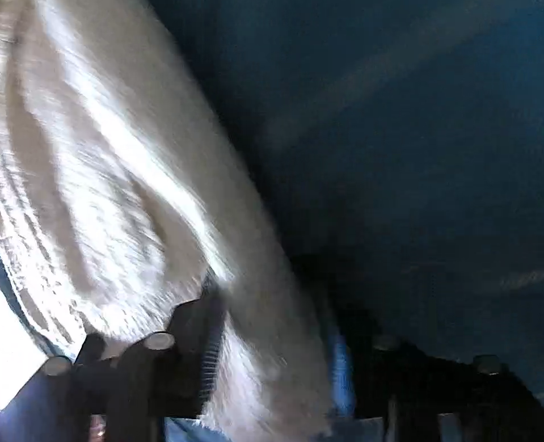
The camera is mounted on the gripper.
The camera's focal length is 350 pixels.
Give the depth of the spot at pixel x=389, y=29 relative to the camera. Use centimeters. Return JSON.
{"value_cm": 7.4}
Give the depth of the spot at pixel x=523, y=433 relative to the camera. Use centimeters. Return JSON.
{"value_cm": 4.7}
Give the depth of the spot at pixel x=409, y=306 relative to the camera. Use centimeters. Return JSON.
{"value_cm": 10.6}
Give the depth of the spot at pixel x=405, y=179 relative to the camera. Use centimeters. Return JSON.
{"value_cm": 8.9}
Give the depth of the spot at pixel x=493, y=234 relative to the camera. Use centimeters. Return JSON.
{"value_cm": 8.2}
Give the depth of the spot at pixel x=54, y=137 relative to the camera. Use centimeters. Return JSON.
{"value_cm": 14.9}
